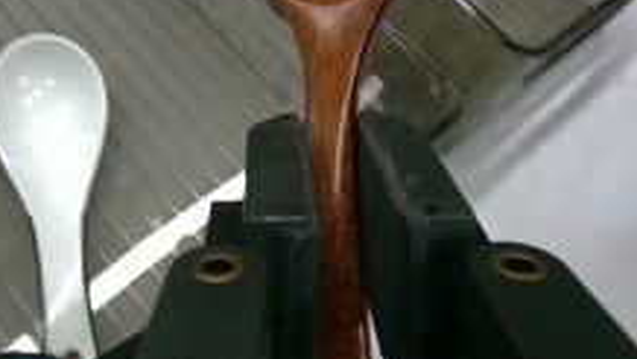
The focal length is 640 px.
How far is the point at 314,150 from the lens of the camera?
0.096m

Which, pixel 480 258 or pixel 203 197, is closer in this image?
pixel 480 258

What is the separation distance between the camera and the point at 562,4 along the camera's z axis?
34.1cm

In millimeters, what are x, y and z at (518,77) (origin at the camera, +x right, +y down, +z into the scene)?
(74, -38, 237)

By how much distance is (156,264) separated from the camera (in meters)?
0.229

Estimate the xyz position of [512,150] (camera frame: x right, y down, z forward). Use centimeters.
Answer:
(8.7, -1.4, 29.3)

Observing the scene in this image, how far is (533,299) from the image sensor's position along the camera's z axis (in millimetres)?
66

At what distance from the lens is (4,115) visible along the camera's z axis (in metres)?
0.215

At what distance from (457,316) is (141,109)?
202 millimetres

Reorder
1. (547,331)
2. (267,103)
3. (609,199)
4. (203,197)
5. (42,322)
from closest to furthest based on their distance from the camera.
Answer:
(547,331)
(42,322)
(203,197)
(267,103)
(609,199)

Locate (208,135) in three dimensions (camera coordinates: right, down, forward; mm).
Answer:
(-45, -18, 256)

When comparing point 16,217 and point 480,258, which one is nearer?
point 480,258

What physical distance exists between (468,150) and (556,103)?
5.9cm

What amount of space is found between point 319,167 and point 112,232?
15.5 centimetres

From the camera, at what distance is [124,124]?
24.8 centimetres

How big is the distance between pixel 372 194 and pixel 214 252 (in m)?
0.027

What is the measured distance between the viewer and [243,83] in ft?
0.887

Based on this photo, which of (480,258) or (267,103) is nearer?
(480,258)

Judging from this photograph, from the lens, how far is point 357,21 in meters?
0.098

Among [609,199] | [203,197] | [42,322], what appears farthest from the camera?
[609,199]

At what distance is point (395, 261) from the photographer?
8.0 centimetres

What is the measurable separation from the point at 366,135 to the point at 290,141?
11 millimetres

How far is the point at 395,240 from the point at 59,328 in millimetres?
166
